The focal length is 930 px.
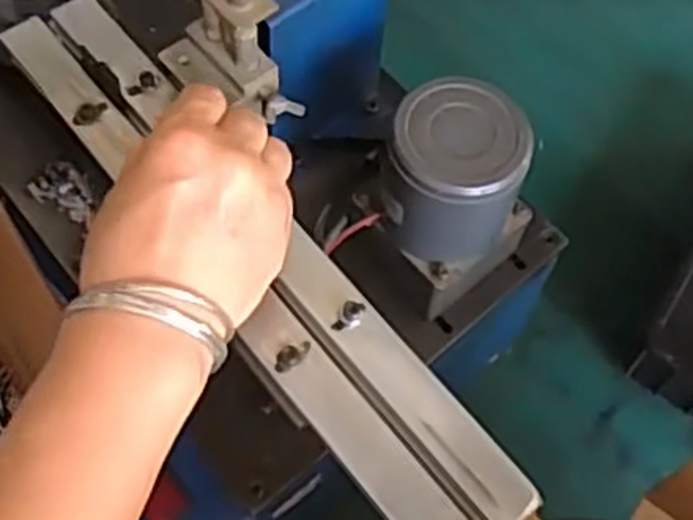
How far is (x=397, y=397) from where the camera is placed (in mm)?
427

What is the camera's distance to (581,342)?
0.79m

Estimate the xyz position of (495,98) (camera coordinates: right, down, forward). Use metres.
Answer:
(0.082, -0.089, 0.502)

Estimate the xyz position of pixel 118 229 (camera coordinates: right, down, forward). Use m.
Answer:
(-0.089, -0.013, 0.370)

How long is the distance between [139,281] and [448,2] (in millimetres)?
670

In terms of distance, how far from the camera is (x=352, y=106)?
2.070 feet

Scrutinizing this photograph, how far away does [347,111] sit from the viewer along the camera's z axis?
2.082ft

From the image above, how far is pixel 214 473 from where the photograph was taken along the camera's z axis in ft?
1.77

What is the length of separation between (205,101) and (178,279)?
0.08 metres

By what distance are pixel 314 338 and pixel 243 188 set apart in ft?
0.30

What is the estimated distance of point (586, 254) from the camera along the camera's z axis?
2.731ft

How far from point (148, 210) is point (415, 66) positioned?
0.57m

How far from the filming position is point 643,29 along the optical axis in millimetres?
985

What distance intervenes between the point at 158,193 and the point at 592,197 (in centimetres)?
56.3

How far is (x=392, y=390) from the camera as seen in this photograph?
429 mm

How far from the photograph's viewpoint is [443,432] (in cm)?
42.0

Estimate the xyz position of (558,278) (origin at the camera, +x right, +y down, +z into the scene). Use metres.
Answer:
(0.186, 0.013, 0.820)
